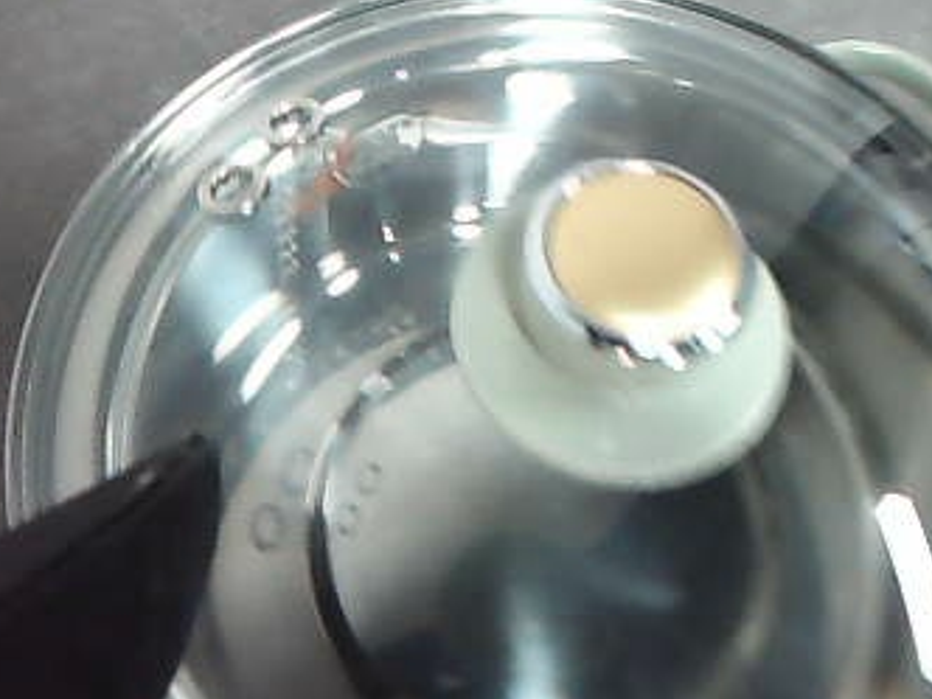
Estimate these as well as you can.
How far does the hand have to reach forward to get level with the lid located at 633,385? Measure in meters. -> 0.104
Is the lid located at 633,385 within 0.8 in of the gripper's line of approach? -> No
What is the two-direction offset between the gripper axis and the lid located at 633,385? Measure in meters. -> left by 0.003, then down by 0.046
